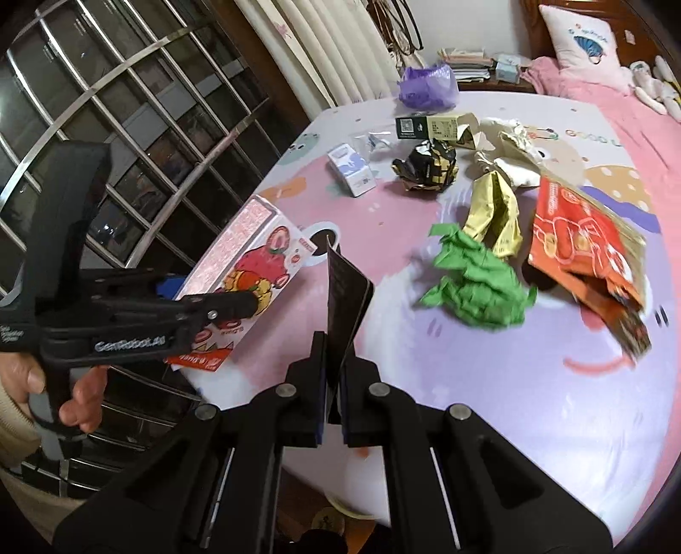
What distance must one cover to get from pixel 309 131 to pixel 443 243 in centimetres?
50.2

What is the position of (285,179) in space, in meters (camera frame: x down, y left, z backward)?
(-0.167, 0.088, -0.463)

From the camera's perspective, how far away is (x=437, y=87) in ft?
1.093

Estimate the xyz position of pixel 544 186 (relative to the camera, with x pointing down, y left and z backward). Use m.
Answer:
(-0.074, -0.187, -0.171)

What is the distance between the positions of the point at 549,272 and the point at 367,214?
213 millimetres

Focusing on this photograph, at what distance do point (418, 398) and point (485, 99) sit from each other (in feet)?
1.641

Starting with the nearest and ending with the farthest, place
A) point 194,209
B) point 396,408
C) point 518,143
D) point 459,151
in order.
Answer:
1. point 396,408
2. point 518,143
3. point 459,151
4. point 194,209

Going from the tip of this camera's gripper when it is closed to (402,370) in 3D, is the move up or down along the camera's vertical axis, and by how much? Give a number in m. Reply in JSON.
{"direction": "down", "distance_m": 0.042}

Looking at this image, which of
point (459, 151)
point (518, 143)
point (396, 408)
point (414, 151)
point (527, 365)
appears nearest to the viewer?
point (396, 408)

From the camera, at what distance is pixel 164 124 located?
0.545 metres

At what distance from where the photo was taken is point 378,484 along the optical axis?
14.6 cm

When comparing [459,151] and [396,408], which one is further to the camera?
[459,151]

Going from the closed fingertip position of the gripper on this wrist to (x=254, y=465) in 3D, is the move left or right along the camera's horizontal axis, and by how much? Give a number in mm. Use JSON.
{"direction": "left", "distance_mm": 20}

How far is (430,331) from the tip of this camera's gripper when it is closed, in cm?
10.5

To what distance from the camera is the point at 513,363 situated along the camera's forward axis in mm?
154

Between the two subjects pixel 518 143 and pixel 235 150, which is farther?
pixel 235 150

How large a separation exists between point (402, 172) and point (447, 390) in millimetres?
225

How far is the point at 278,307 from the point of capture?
0.953ft

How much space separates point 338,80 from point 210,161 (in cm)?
46.7

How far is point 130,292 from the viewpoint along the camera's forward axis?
16.1 cm

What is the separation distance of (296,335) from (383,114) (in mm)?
451

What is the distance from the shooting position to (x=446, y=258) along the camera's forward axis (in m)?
0.184

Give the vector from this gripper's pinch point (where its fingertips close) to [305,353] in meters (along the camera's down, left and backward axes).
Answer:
(0.041, 0.027, -0.112)

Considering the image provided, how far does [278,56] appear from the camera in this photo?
59.4 centimetres

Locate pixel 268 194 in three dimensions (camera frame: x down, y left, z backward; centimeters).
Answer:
(-13.8, 11.8, -46.0)

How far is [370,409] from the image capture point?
7.5 cm

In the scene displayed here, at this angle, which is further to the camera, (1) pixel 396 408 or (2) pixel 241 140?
(2) pixel 241 140
